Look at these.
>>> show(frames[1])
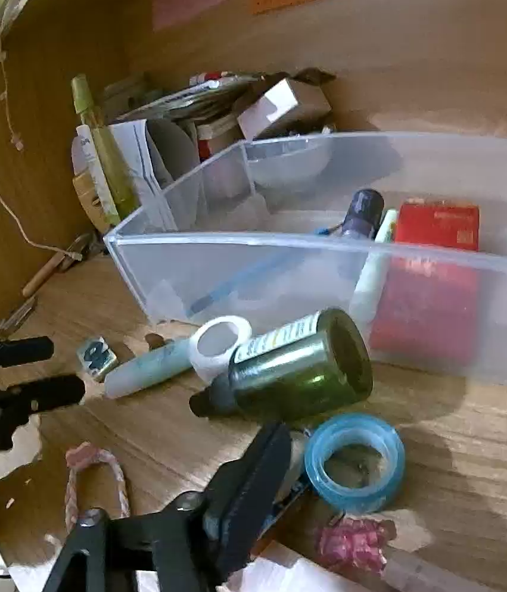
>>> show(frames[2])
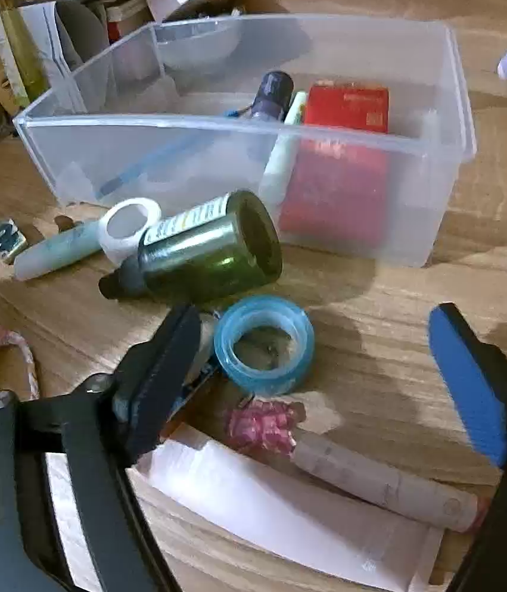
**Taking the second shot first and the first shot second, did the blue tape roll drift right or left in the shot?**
right

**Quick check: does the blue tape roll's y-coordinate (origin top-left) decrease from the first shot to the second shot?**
yes

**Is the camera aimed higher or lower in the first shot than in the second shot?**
higher

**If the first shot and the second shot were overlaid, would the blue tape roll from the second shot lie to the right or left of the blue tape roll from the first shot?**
left

